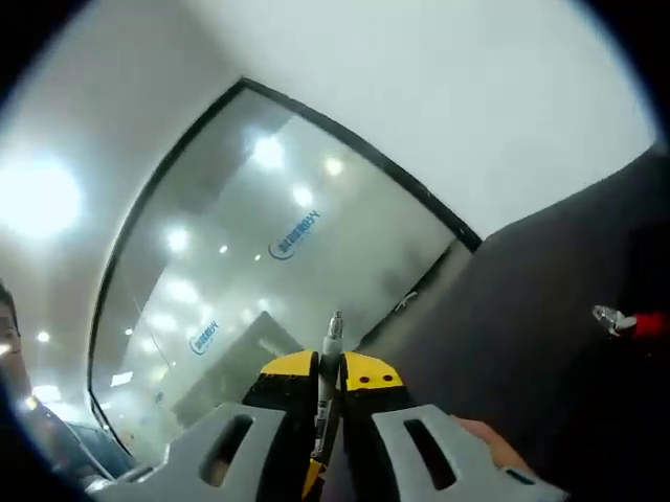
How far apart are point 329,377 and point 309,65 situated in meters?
0.848

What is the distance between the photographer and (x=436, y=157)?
21.78 inches

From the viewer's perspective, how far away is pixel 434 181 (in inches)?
26.11

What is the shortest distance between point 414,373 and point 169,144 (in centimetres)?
165.5

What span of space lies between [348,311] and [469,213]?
1.806ft

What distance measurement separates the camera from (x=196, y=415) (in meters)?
0.805

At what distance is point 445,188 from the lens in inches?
25.39

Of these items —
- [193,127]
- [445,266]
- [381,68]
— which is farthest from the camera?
[193,127]

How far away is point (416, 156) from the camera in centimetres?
63.4

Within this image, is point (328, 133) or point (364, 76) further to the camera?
point (328, 133)

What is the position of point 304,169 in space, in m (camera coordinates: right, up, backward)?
(-0.120, 0.333, -0.876)

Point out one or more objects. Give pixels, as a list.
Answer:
- black table (543, 302)
- red pen (631, 322)

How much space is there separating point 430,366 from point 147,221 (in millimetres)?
1581

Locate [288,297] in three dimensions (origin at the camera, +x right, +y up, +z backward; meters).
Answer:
(-0.170, -0.183, -0.824)

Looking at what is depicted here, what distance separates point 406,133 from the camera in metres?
0.570

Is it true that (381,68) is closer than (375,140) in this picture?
Yes

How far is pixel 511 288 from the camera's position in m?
0.299

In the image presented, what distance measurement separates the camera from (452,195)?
63.7cm
